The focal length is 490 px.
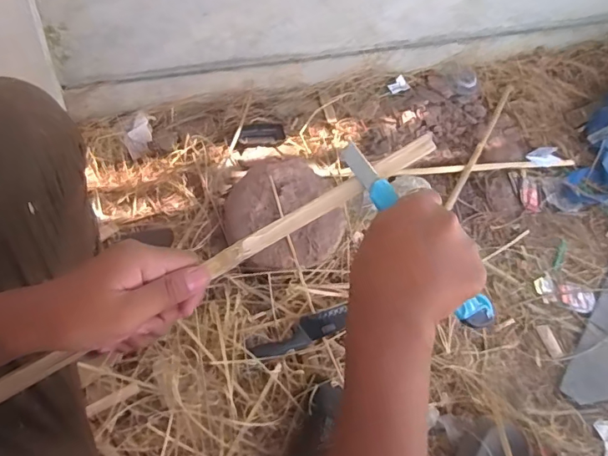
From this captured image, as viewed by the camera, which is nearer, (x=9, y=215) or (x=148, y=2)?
(x=9, y=215)

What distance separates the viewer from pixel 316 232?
0.882 metres

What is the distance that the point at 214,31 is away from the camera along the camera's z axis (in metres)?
0.913

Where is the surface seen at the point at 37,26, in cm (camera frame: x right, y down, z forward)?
(-40.1, -30.3, 69.7)

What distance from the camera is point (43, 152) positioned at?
444 millimetres

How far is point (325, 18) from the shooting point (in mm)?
986

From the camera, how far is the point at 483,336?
3.080 feet

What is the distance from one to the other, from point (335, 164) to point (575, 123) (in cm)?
66.7

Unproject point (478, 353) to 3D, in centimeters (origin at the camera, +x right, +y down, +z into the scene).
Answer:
(30.5, 22.1, 91.1)

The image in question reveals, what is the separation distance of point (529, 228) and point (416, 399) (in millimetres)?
852

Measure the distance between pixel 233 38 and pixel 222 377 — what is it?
2.075ft

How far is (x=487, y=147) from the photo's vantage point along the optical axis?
1.186m

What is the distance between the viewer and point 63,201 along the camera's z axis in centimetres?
46.9

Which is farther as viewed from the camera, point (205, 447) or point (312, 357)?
point (312, 357)

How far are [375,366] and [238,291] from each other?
531mm

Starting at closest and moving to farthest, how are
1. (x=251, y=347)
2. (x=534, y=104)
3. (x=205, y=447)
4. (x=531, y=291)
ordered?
(x=205, y=447) → (x=251, y=347) → (x=531, y=291) → (x=534, y=104)

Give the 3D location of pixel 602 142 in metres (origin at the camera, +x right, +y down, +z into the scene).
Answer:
(0.706, -0.207, 1.217)

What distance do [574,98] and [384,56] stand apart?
537 millimetres

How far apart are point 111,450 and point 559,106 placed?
126.9 cm

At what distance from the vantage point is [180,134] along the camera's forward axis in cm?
103.3

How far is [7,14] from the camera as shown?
2.194 ft

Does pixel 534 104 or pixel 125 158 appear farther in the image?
pixel 534 104

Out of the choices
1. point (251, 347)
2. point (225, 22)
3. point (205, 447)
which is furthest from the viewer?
point (225, 22)
